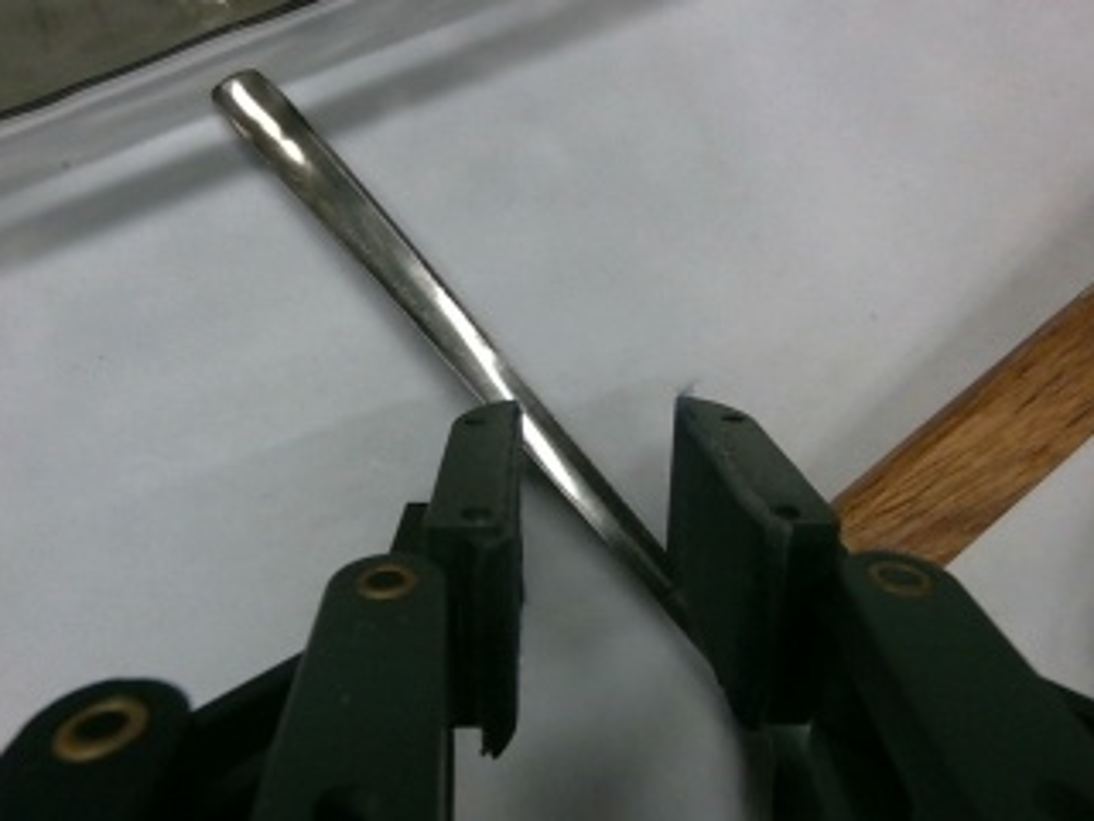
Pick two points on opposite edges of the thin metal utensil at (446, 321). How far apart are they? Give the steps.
Physical span ≈ 10.8 cm
Opposite edges: (230, 79), (667, 569)
Span in the image = √((667 − 230)² + (569 − 79)²) = 657 px
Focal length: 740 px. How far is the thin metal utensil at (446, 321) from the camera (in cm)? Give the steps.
Distance = focal length × physical span / span in the image = 740 × 10.8 / 657 = 12.2 cm
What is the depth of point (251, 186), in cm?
12.2
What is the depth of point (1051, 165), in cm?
12.6
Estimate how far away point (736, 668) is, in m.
0.08
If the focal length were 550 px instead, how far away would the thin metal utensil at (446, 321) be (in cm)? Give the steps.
Distance = focal length × physical span / span in the image = 550 × 10.8 / 657 = 9.0 cm
